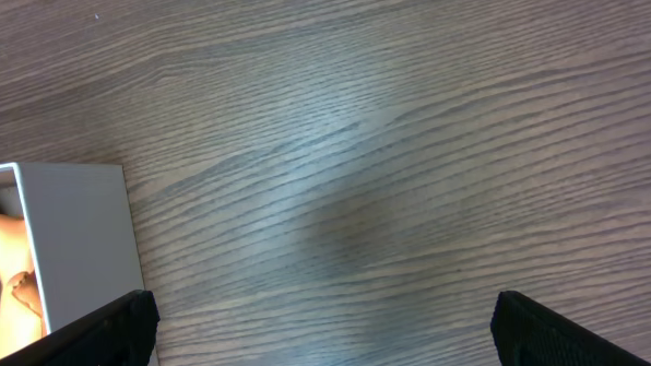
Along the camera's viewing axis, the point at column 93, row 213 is 25.9 cm out.
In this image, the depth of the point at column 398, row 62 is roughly 29.6 cm.
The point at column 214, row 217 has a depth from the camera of 30.5 cm.
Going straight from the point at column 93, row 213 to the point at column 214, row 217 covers 9.0 cm.
